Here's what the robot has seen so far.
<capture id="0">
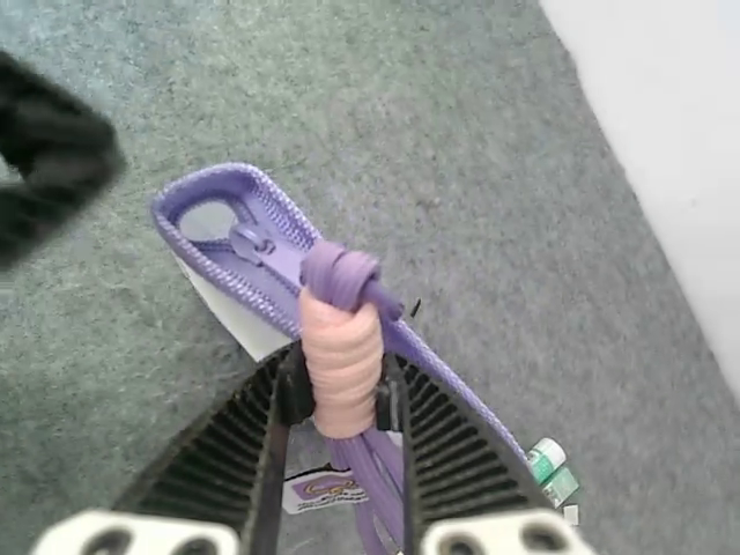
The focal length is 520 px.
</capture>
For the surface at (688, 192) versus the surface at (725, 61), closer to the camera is the surface at (725, 61).
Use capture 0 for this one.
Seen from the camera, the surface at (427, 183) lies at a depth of 340mm.
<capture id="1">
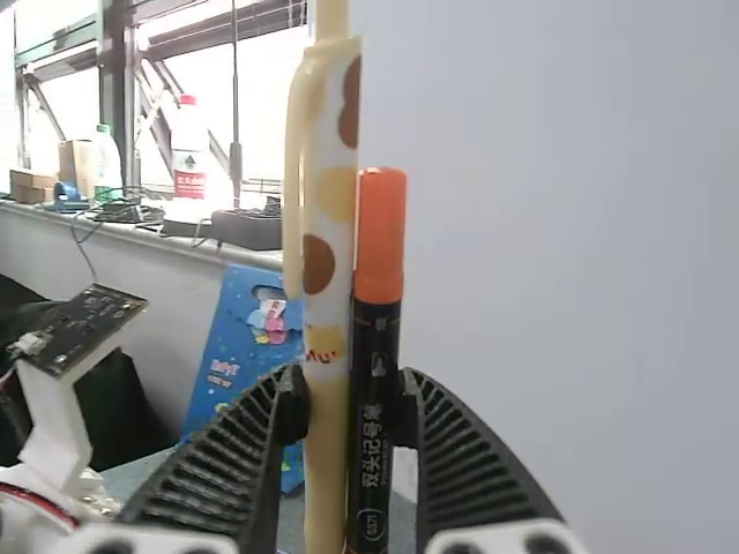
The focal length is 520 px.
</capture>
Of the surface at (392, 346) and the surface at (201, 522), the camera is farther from the surface at (392, 346).
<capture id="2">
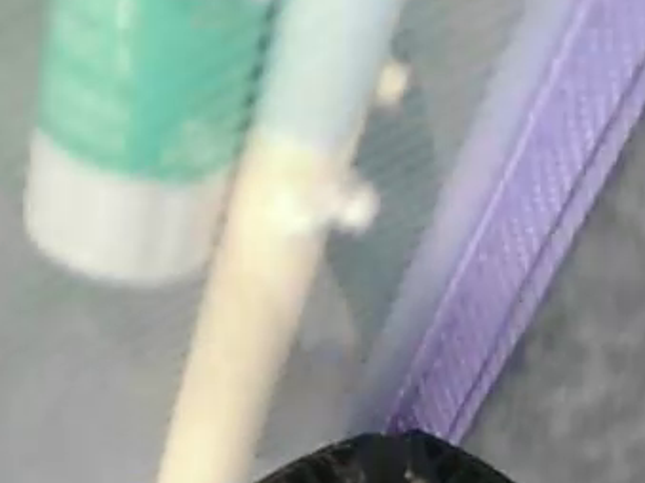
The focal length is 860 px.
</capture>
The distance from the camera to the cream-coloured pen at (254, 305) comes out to 126mm.
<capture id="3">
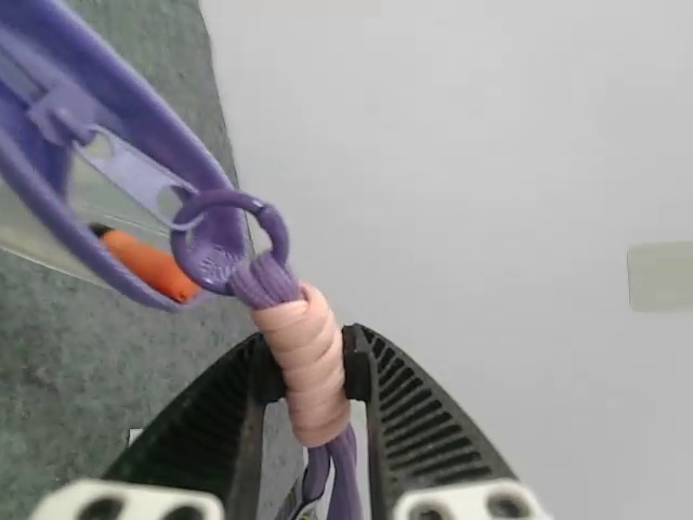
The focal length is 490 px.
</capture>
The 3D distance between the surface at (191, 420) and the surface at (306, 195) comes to 354mm.
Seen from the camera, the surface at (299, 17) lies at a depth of 408mm.
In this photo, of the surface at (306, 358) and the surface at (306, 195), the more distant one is the surface at (306, 195).
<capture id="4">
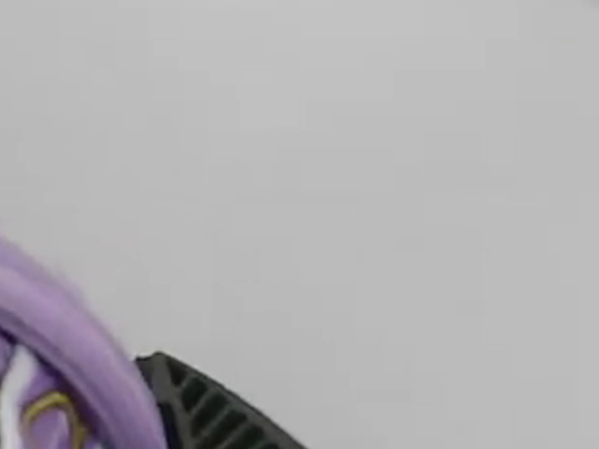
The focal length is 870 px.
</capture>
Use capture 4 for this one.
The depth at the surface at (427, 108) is 340mm.
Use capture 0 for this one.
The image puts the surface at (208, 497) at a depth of 85mm.
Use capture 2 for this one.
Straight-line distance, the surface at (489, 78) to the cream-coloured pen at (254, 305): 46mm.
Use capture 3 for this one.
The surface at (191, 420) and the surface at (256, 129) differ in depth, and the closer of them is the surface at (191, 420).
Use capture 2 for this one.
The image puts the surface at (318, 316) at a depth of 125mm.
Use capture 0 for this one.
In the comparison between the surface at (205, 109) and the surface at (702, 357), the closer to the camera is the surface at (205, 109).
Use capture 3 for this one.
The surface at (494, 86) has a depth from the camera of 367mm.
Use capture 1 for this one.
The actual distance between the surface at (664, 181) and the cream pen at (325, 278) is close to 428mm.
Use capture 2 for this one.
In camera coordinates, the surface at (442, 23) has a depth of 106mm.
